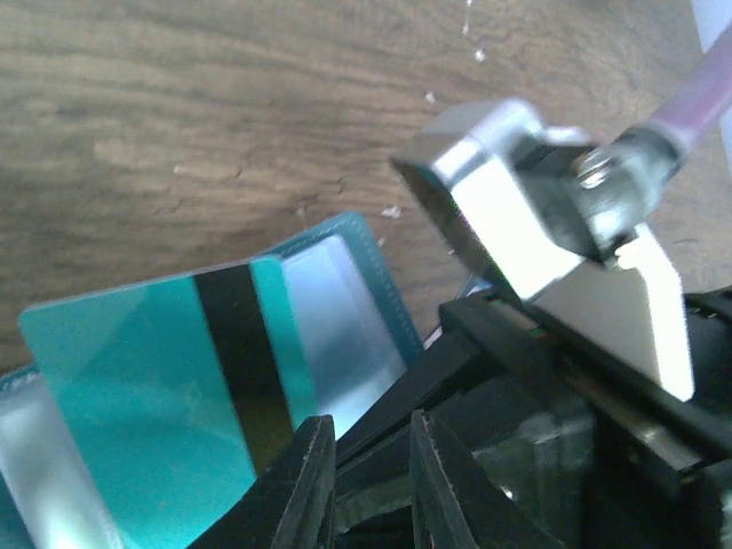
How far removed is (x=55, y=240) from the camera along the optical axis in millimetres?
128

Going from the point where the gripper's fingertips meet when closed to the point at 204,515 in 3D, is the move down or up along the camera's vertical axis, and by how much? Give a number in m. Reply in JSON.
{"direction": "down", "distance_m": 0.024}

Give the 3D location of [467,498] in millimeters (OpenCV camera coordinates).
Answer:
(13, 29, 59)

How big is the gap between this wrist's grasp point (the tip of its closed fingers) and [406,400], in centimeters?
3.0

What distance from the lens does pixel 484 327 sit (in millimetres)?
134

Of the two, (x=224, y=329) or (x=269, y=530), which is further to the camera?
(x=224, y=329)

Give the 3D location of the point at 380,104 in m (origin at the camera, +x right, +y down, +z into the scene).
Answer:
(0.005, -0.084, 0.215)

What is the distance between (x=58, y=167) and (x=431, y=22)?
0.206 meters

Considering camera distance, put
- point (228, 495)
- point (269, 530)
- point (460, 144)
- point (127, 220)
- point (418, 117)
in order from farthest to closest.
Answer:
point (418, 117)
point (127, 220)
point (228, 495)
point (460, 144)
point (269, 530)

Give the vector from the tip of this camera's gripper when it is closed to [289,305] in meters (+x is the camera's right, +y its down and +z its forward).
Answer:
(-0.018, -0.029, 0.004)

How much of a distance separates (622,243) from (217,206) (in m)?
0.127

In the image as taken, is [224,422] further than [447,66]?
No

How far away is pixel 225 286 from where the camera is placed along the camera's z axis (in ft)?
0.312

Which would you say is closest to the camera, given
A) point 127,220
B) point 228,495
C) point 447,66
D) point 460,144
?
point 460,144

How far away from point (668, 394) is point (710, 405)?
0.017 metres

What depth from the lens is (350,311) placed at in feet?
0.598

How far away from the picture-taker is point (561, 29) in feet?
1.131

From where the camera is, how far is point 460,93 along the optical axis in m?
0.254

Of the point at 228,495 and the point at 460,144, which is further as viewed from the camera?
the point at 228,495

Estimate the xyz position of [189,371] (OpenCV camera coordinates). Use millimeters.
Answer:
(-40, 21, 99)

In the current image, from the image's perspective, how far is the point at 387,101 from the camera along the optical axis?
0.715 ft

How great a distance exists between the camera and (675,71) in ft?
1.636

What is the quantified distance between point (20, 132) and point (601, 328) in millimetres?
168

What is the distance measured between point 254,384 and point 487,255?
60 millimetres

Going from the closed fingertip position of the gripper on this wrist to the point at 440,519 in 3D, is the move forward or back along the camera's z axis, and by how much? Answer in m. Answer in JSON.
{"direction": "back", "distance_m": 0.033}

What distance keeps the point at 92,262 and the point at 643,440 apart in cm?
14.9

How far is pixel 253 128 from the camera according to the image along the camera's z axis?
17.2 cm
